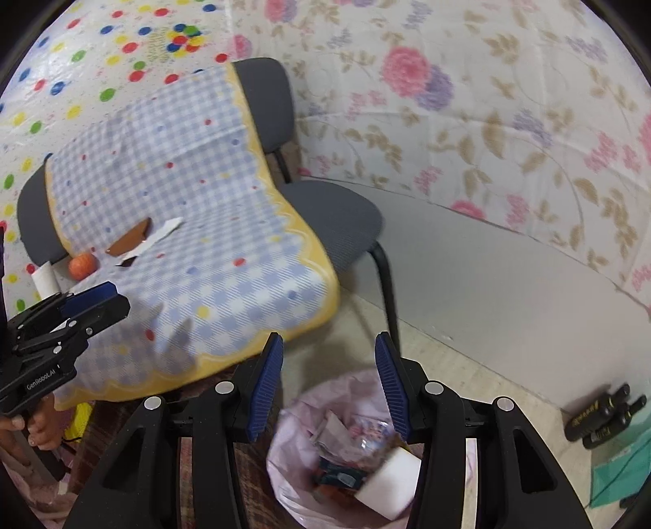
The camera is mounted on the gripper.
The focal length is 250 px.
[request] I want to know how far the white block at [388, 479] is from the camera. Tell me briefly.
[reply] Around 27.6 cm.
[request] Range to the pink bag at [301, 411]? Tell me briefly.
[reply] I'd estimate 32.3 cm.
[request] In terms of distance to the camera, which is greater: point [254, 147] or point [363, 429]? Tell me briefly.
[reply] The more distant is point [254, 147].
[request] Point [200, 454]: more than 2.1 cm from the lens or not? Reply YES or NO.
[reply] YES
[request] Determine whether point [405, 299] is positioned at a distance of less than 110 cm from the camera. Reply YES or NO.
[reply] YES
